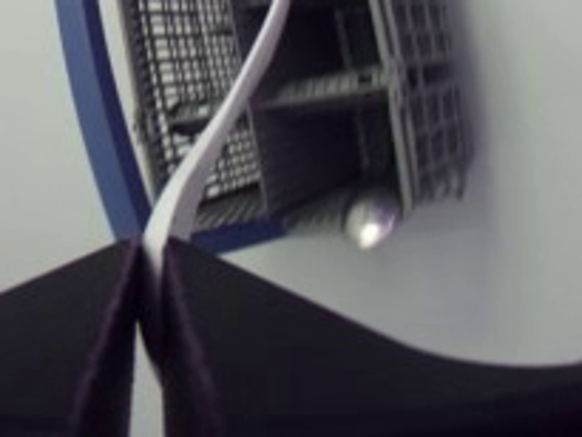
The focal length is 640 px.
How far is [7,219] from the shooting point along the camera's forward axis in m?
0.633

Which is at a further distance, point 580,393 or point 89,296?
point 89,296

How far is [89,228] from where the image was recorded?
0.564 metres

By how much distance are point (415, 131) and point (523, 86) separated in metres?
0.112

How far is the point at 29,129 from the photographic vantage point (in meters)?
0.576

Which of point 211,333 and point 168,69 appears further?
point 168,69

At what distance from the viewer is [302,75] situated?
0.339 meters

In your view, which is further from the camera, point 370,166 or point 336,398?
point 370,166

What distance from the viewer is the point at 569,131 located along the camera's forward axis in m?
0.339

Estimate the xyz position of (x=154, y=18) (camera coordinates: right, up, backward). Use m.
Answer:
(-0.079, 0.118, -0.359)

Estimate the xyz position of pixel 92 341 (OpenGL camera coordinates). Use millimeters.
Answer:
(-20, -13, -63)

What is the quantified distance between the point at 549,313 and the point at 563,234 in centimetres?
5.0

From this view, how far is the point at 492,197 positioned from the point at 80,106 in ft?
0.818

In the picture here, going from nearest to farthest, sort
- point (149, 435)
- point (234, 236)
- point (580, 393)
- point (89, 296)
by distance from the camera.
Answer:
point (580, 393) < point (89, 296) < point (234, 236) < point (149, 435)

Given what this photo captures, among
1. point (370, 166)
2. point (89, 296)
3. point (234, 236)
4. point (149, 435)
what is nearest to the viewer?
point (89, 296)

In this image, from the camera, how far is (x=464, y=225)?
385 mm

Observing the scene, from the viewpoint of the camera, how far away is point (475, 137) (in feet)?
1.210

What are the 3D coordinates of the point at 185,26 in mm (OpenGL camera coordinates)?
(-61, 113, -366)

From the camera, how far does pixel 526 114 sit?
1.147ft

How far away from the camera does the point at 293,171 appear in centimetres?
32.5

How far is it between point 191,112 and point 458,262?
0.614ft

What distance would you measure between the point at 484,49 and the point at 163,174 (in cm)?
19.6

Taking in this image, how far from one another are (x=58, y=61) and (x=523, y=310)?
0.433m
